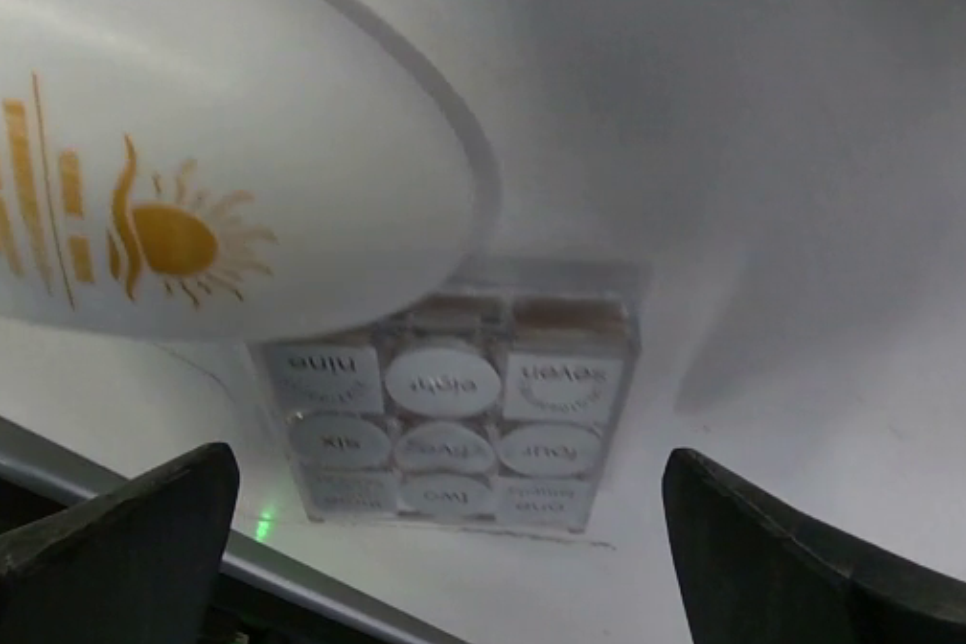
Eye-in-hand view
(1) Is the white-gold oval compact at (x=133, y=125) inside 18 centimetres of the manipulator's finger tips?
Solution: yes
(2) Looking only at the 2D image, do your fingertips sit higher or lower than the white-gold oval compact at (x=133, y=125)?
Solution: lower
